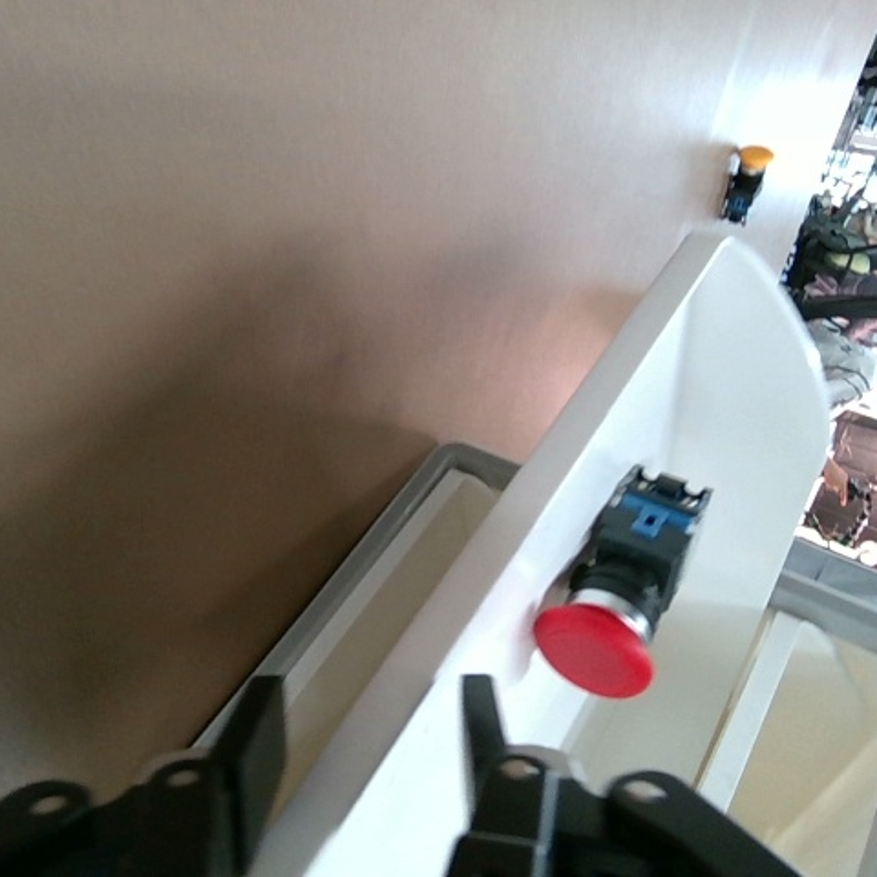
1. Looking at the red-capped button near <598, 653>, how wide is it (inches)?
1.6
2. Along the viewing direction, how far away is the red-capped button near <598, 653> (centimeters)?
22.5
